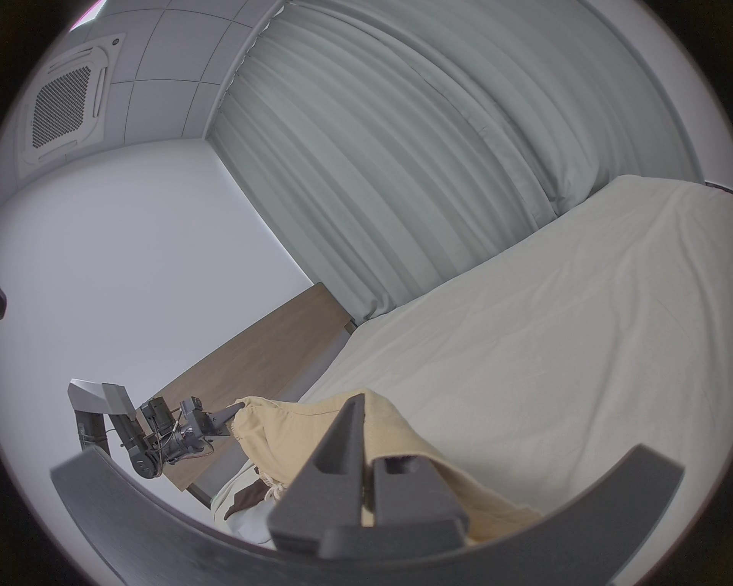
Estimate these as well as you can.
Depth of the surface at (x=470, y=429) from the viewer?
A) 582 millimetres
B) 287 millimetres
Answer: B
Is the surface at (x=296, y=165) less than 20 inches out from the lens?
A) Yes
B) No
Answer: B
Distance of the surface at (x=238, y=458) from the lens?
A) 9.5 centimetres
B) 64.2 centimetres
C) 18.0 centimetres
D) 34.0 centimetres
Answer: B
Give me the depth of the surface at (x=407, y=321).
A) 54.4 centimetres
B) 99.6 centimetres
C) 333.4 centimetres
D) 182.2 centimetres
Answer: B
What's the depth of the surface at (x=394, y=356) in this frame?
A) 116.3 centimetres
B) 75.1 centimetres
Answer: B
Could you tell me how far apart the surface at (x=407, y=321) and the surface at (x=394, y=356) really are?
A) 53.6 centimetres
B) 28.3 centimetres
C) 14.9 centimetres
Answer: B
